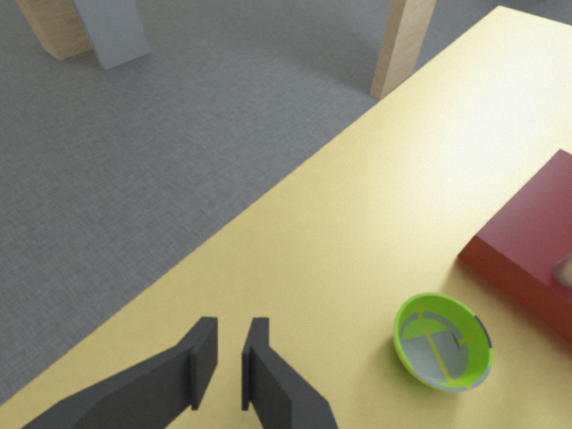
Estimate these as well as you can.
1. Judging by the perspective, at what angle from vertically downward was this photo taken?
38°
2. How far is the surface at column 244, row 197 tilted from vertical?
90°
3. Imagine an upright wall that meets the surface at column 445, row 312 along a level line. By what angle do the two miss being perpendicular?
64°
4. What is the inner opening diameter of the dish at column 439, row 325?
4.7 cm
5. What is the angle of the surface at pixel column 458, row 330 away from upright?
33°
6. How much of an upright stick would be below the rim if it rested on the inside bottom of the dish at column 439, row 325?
1.7 cm
